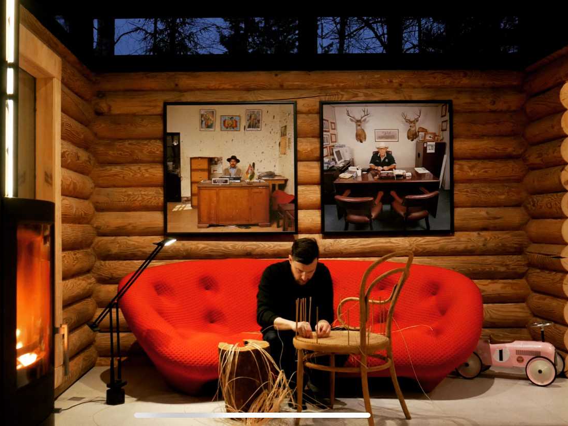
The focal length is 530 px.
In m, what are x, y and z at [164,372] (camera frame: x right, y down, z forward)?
(-0.98, 1.30, 4.30)

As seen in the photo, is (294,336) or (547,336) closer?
(294,336)

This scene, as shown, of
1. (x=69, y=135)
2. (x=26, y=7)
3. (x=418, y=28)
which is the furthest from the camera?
(x=418, y=28)

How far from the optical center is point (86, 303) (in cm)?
513

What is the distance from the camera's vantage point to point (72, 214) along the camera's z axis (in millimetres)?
4743

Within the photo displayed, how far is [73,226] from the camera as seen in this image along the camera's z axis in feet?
15.8

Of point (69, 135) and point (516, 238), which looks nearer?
point (69, 135)

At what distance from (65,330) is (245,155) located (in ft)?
8.91

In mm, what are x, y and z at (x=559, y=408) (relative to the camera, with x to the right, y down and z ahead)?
(2042, 1452, 4099)

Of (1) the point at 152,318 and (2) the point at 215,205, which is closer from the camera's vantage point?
(1) the point at 152,318

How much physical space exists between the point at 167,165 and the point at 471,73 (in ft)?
11.1

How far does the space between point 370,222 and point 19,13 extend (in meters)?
3.81

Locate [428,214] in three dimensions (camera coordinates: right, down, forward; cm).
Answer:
(152, 1, 575)

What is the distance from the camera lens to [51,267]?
9.99 feet

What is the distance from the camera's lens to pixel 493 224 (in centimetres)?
585

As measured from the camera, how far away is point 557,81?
5.27 m

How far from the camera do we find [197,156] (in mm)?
5572

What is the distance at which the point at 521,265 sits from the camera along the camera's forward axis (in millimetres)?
5836

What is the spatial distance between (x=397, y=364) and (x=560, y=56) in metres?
3.36

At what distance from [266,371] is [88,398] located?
1597 millimetres

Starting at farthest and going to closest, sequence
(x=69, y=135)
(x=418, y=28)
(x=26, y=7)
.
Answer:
(x=418, y=28) > (x=69, y=135) > (x=26, y=7)

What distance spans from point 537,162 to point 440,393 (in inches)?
104

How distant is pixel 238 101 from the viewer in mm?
5626
